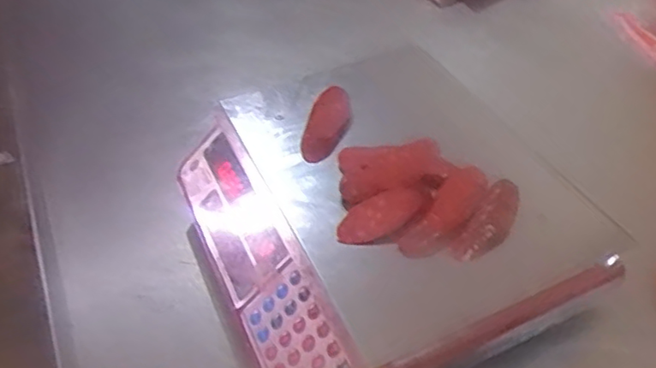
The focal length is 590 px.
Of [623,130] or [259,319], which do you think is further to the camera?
[623,130]

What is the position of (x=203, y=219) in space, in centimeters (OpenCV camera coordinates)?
(-13.4, 3.8, 63.8)

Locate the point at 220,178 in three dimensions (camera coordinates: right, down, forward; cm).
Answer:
(-11.5, -0.6, 63.4)

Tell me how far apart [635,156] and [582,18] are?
25.3 cm

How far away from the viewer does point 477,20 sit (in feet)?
3.30

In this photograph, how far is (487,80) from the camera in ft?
3.37

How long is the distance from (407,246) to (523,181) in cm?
61.0

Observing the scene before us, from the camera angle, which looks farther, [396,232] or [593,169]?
[593,169]

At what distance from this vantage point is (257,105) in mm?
648

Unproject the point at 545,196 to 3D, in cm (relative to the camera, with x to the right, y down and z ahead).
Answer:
(38.8, 2.2, 105.9)

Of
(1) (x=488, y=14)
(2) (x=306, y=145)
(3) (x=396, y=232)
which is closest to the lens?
(3) (x=396, y=232)

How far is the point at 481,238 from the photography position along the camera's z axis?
500mm

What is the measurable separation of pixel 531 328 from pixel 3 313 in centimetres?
180.0

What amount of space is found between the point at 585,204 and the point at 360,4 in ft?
1.77

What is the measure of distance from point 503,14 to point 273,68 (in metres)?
0.40

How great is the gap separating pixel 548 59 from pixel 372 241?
65.0cm

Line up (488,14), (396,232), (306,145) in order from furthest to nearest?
(488,14)
(306,145)
(396,232)

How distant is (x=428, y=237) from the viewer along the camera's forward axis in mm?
508

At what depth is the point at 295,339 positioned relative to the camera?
499 millimetres

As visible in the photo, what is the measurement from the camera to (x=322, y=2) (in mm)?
1067

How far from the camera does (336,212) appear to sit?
54.8cm

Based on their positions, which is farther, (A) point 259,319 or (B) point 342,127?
(B) point 342,127

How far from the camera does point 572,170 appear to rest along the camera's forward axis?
1.06 m
